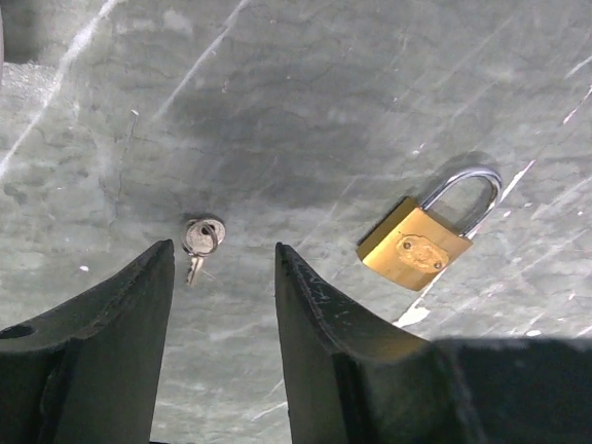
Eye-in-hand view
Which side of the brass padlock would you tap to send it toward the middle of the picture, left or right?
Right
A hand reaching in from which edge of the photo is more likely to knock the brass padlock, right or left?
Right
